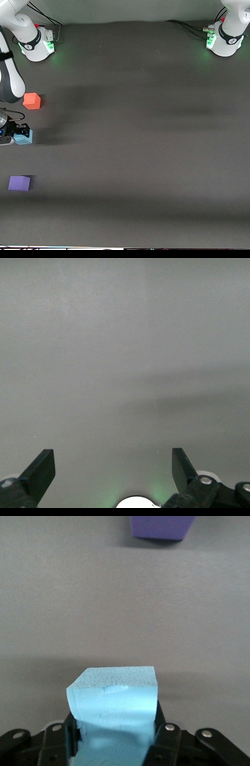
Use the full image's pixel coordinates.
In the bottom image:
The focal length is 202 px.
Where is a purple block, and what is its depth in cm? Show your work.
Location: (162, 527)
Opposite edges: (131, 528), (189, 528)
Apparent size = 189 − 131 = 58 px
Physical size ≈ 6.3 cm
Depth = focal length × physical size ÷ apparent size = 202 × 6.3 ÷ 58 = 21.9 cm
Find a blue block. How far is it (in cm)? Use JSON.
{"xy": [113, 716], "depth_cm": 12.5}
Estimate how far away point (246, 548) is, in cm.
23.6
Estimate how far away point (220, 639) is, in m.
0.248
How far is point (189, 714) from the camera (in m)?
0.259
